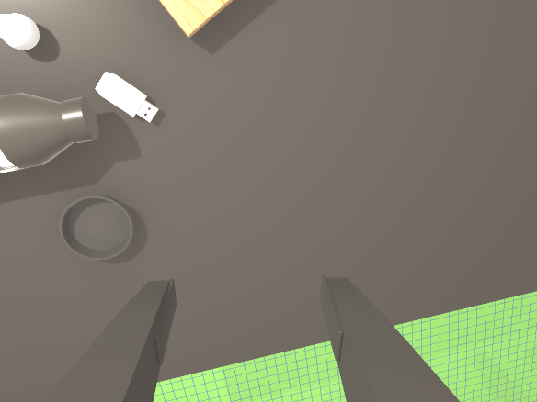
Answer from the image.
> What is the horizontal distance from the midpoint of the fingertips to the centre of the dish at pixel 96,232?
11 centimetres
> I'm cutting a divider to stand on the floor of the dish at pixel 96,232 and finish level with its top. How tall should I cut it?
1 centimetre
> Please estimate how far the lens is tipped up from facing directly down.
22 degrees
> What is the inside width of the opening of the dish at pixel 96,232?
5 centimetres
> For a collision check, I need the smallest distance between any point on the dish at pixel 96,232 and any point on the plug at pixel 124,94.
7 centimetres
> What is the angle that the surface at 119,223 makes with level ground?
0 degrees
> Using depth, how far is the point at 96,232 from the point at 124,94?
12 centimetres
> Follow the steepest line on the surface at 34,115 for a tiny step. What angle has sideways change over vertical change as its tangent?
52 degrees
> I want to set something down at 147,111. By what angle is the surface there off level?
0 degrees
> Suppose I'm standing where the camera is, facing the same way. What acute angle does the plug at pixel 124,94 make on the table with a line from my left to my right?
37 degrees
